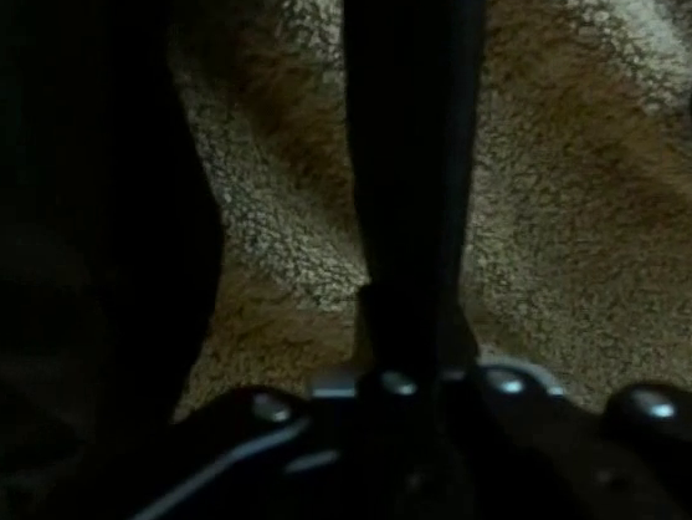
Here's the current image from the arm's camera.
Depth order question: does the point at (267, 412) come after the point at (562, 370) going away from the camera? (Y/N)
N
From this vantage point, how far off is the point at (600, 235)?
roughly 0.302 m
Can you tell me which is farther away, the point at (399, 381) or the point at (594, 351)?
the point at (594, 351)
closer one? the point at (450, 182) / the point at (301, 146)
the point at (450, 182)
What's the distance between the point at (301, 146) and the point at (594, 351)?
roughly 0.136 m
